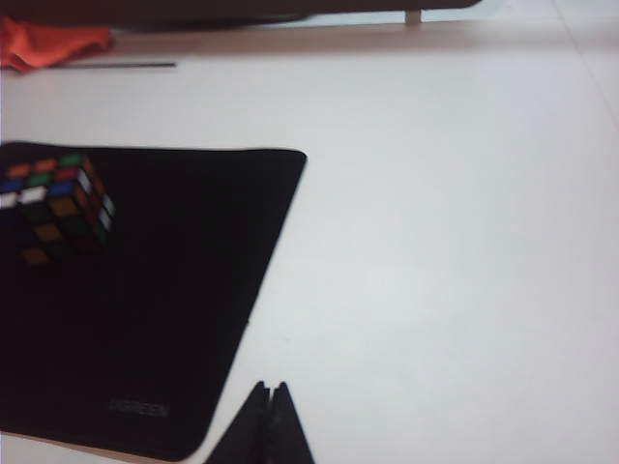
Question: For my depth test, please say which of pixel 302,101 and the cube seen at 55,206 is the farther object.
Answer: pixel 302,101

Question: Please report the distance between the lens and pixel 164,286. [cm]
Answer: 31.2 cm

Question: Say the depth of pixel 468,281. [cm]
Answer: 29.5 cm

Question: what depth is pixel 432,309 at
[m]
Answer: 0.281 m

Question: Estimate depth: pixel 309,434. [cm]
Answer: 23.0 cm

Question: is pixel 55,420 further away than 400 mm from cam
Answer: no

